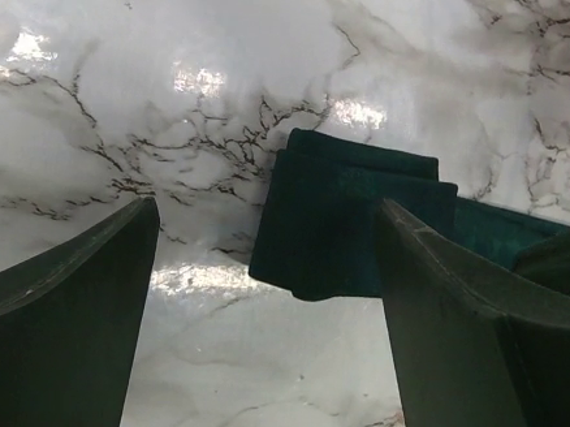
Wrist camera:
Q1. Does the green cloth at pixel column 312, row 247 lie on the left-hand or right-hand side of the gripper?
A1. right

